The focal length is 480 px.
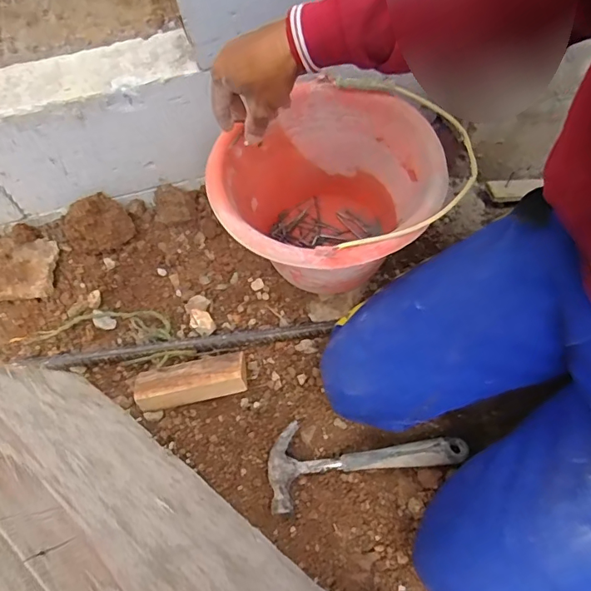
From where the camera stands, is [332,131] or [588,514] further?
[332,131]

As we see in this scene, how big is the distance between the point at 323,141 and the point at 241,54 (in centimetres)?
29.5

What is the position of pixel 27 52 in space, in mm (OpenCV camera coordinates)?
(-737, -668, 1314)

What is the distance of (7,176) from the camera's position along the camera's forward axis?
0.715m

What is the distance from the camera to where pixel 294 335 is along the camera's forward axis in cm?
70.9

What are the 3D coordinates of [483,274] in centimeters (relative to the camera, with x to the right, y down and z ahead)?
(20.1, -2.3, 51.1)

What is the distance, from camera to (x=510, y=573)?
1.426 ft

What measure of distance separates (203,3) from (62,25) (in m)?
0.933

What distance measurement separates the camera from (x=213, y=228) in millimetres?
810

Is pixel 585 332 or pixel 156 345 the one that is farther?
pixel 156 345

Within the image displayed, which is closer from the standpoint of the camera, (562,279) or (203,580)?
(203,580)

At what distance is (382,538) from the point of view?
577 mm

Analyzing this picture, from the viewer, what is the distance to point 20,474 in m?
0.387

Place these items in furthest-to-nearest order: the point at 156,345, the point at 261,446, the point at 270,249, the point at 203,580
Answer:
the point at 156,345 > the point at 261,446 > the point at 270,249 > the point at 203,580

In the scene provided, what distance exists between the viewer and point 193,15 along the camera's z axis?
1.863 ft

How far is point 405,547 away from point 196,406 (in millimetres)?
321

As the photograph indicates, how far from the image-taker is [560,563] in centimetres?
42.1

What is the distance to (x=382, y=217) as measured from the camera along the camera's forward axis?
76.5cm

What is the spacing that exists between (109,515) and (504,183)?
788 millimetres

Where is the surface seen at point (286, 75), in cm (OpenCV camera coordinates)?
(-0.8, -20.3, 44.0)

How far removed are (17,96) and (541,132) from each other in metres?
0.790

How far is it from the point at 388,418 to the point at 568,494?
20.1cm

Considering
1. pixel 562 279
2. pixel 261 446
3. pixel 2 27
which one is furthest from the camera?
pixel 2 27
